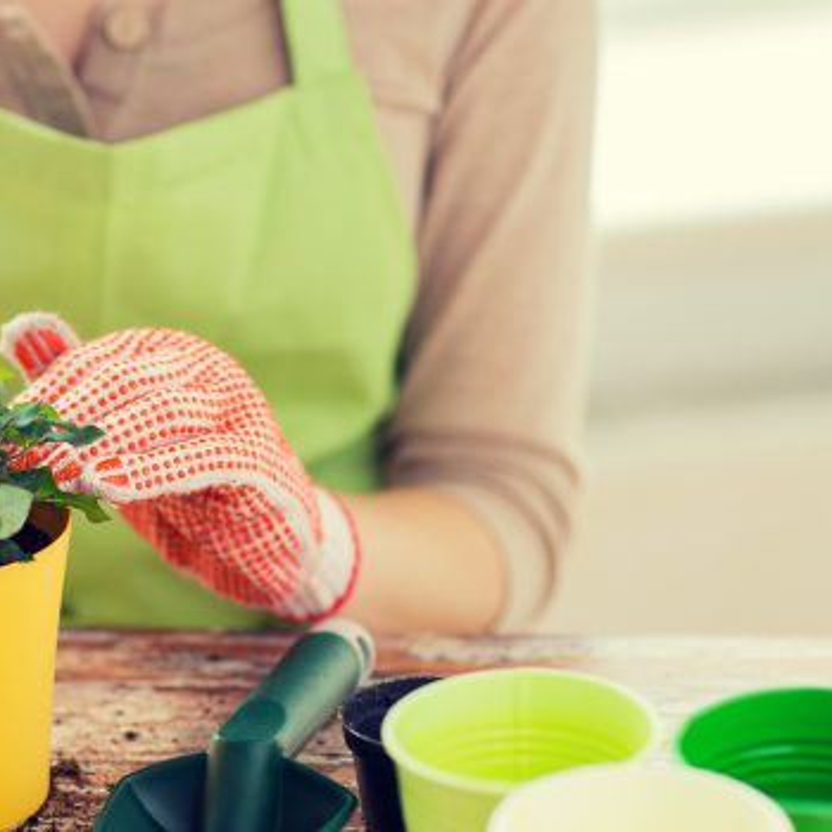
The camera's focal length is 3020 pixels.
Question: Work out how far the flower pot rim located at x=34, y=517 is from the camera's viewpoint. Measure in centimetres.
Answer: 112.6 centimeters

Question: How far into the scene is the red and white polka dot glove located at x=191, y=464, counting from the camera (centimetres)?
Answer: 115.7 centimeters

